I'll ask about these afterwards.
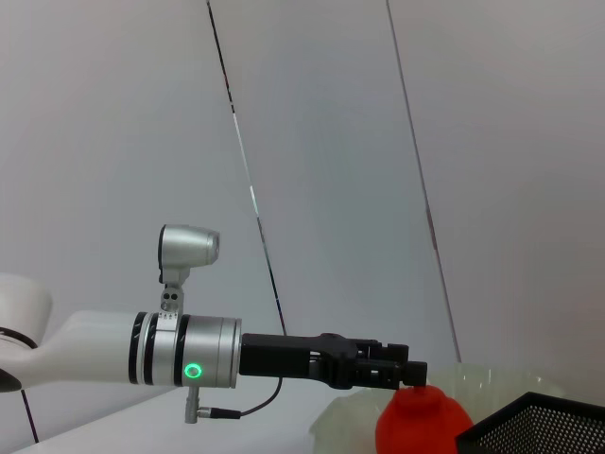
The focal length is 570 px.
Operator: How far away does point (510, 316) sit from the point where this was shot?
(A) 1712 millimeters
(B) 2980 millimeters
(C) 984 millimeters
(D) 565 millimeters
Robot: D
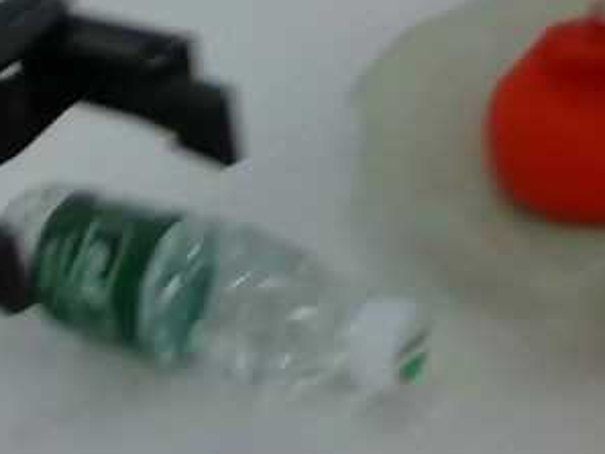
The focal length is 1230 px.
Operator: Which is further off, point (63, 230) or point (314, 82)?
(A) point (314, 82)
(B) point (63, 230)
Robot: A
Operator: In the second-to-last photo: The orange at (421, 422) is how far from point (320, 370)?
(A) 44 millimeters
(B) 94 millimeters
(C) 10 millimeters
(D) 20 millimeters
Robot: B
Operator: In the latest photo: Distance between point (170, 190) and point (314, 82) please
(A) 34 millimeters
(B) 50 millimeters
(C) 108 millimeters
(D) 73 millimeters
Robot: C
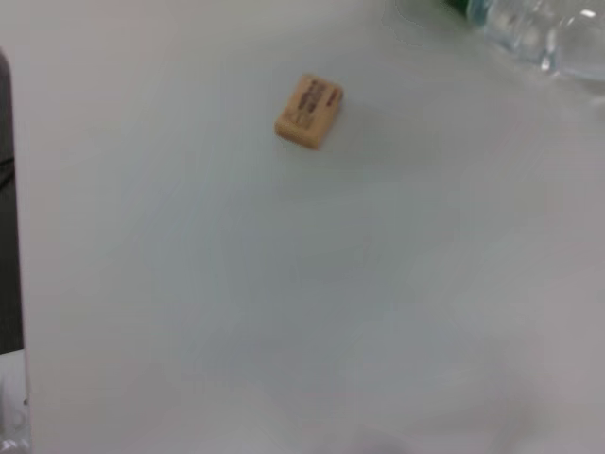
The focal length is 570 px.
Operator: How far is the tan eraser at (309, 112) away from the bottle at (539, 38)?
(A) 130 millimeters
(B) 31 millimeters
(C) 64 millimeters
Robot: A
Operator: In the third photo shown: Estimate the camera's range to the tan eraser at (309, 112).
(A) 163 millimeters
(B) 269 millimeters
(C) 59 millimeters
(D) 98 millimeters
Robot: B
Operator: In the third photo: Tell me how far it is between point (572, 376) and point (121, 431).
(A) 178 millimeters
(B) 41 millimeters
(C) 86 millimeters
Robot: A
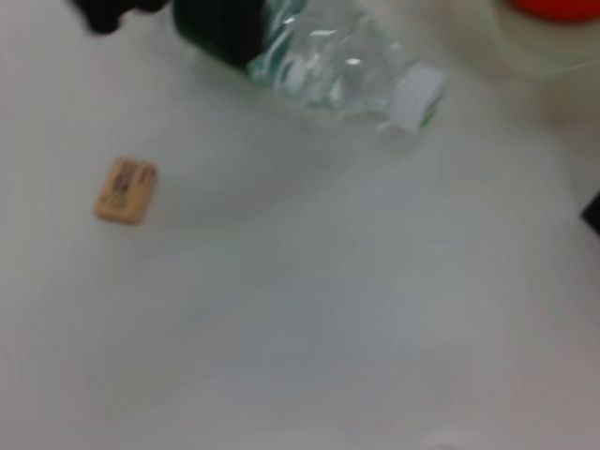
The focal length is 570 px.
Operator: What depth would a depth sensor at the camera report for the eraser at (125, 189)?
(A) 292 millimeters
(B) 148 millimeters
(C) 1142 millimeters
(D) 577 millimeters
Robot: A
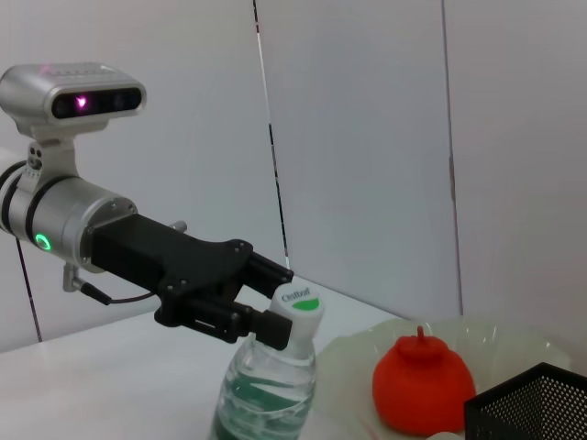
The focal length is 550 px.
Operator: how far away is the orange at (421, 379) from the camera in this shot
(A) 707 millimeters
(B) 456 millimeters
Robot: B
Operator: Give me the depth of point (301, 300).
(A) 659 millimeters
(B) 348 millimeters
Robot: B
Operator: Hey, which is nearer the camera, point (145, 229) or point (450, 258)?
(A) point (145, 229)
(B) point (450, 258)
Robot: A
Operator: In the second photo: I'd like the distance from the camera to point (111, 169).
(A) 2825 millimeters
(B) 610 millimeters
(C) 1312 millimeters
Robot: B
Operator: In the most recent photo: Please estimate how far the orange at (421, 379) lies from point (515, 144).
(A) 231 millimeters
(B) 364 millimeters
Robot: A
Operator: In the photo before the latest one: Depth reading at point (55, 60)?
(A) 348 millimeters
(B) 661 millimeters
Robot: A
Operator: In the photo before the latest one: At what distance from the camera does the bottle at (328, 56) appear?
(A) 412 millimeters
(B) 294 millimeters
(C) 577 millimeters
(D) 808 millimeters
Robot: B
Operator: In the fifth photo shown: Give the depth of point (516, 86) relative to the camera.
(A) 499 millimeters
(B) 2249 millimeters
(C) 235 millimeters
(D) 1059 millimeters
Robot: A
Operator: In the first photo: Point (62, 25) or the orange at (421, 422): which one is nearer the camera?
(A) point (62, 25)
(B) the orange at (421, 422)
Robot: B
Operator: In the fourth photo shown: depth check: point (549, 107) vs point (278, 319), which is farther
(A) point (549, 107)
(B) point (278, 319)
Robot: A
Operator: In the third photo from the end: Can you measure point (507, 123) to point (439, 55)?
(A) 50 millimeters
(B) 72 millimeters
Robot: A
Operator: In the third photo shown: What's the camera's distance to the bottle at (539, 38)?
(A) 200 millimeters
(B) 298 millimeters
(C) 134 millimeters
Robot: B
